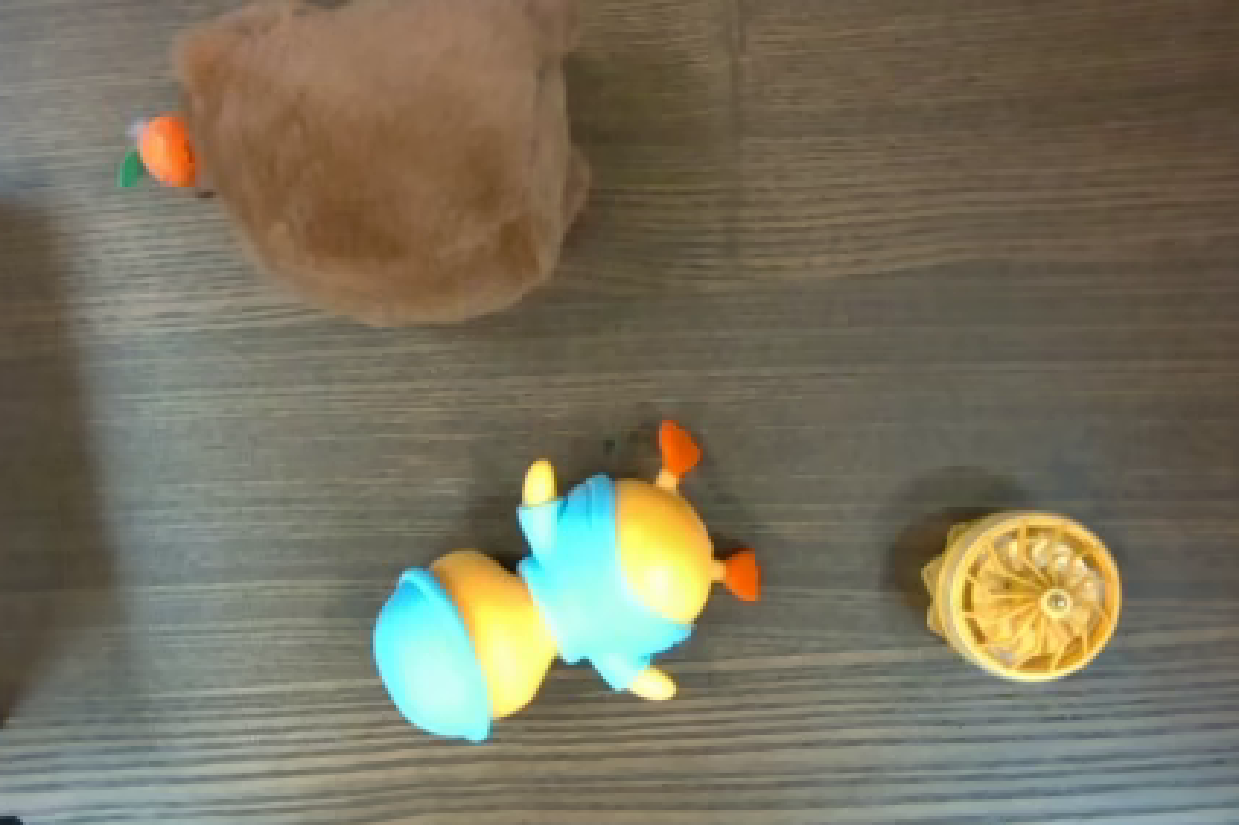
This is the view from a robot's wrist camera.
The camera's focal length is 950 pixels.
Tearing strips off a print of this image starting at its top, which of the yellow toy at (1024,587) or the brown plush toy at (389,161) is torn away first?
The brown plush toy
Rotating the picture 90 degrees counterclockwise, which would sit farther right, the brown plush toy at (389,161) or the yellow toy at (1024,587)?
The yellow toy
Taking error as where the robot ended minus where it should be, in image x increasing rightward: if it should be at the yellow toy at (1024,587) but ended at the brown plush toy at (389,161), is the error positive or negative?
Negative
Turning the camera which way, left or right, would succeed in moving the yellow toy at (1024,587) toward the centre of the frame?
Right
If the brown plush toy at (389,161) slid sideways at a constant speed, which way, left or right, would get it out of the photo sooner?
Left
